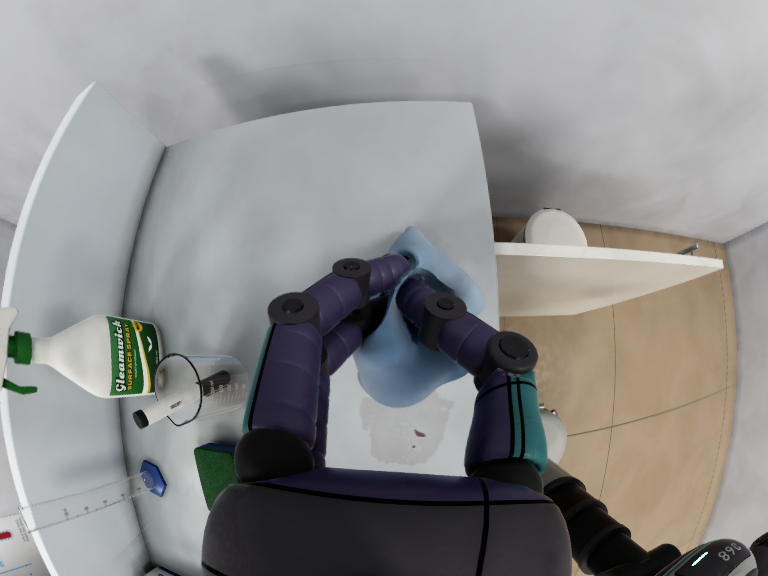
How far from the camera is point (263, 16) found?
14.40 inches

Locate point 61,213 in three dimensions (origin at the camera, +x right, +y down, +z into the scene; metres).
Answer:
(-0.453, -0.105, 0.220)

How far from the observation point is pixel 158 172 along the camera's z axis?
1.342ft

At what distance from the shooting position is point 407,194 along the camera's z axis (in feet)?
1.124

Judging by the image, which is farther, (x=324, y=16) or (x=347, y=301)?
(x=324, y=16)

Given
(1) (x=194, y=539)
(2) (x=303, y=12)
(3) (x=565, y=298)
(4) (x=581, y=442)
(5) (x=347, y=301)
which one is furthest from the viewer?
(4) (x=581, y=442)

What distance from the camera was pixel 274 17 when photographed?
14.71 inches

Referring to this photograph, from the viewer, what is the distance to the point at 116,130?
0.290m

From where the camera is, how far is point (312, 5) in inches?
14.14

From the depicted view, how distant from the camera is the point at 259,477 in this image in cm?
3.1

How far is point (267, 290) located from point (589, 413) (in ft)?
4.640

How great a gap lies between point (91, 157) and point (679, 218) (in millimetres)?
2154

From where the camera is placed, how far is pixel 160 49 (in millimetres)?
364

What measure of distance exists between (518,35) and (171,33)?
73.7cm

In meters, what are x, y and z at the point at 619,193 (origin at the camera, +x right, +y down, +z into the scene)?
(0.988, -0.396, 0.905)

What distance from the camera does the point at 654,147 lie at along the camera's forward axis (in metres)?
0.590

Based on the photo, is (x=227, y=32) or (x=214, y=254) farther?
(x=227, y=32)

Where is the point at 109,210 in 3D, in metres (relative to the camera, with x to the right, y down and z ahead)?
(-0.444, -0.125, 0.314)

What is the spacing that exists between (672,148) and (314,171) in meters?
1.126

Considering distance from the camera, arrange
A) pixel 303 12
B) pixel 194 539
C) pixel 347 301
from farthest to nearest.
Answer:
pixel 303 12, pixel 194 539, pixel 347 301

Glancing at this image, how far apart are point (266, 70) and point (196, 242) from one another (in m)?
0.466

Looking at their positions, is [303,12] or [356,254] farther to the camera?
[303,12]

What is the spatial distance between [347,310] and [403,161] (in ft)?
1.082
